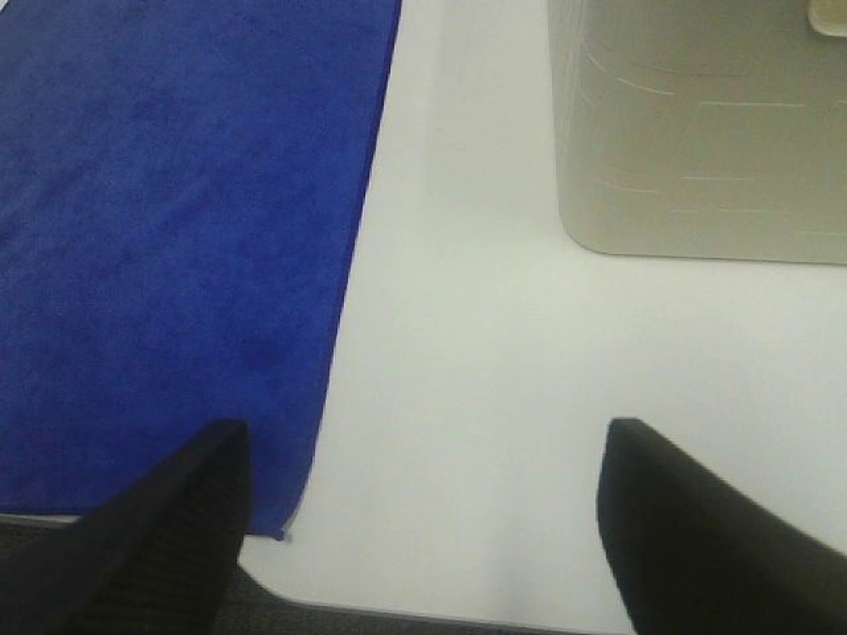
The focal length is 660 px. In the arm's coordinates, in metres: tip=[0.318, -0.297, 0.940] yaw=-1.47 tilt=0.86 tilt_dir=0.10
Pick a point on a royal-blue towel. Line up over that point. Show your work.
Royal-blue towel: pixel (187, 139)
Spot straight below the gripper: (409, 579)
Error right in the picture ≈ -0.154 m
Error up in the picture ≈ 0.282 m
Picture right, in the arm's axes = (cos(yaw), sin(yaw)) = (cos(-1.47), sin(-1.47)) = (0.101, -0.995)
Picture up, in the arm's axes = (-sin(yaw), cos(yaw)) = (0.995, 0.101)
Move = error right · picture right + error up · picture up = -0.154 · (0.101, -0.995) + 0.282 · (0.995, 0.101) = (0.265, 0.182) m
Goal = tip + move = (0.318, -0.297) + (0.265, 0.182) = (0.583, -0.115) m
Distance to move = √(0.265² + 0.182²) = 0.321 m
Lined up before moving (within 0.02 m)? 0.321 ≥ 0.02, so no
